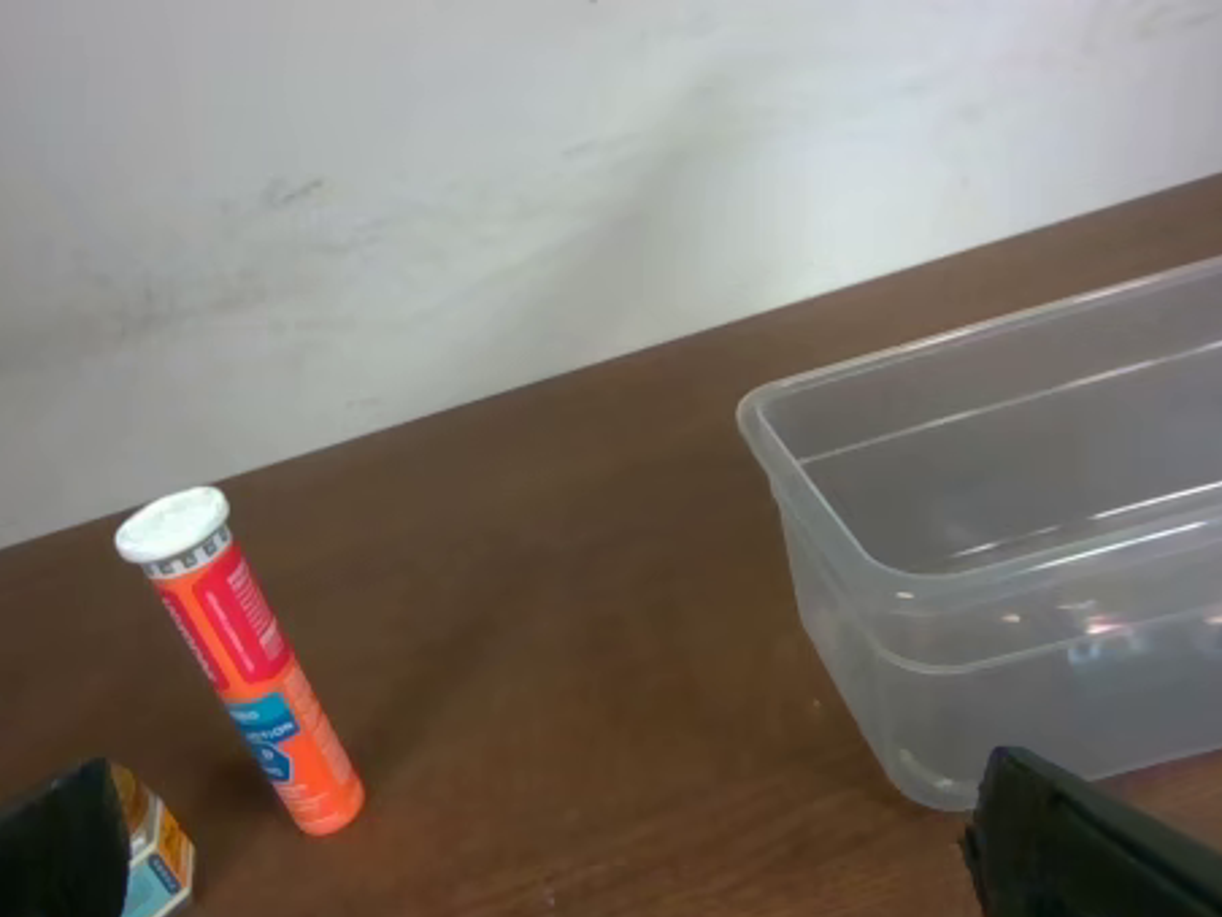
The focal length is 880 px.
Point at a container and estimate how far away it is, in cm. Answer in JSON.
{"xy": [1098, 482], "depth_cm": 34.8}
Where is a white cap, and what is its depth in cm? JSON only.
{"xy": [185, 515], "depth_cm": 26.4}
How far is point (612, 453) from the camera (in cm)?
51.8
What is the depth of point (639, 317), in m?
0.631
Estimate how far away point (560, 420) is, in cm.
57.4
